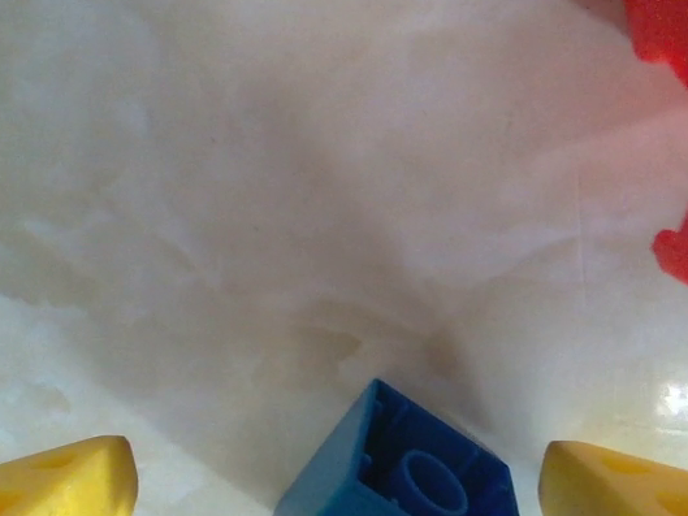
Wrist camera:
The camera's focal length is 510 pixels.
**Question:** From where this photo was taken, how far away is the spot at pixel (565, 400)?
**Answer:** It's about 9.3 centimetres away.

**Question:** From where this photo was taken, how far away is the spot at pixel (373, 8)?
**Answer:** 8.3 centimetres, roughly.

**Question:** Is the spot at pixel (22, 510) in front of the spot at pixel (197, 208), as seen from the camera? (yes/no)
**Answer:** yes

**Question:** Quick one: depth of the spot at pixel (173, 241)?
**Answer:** The camera is 9.9 centimetres from the spot at pixel (173, 241).

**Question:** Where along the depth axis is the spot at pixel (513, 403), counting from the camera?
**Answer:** 9.5 centimetres.

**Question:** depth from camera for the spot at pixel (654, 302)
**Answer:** Roughly 8.6 centimetres from the viewpoint.

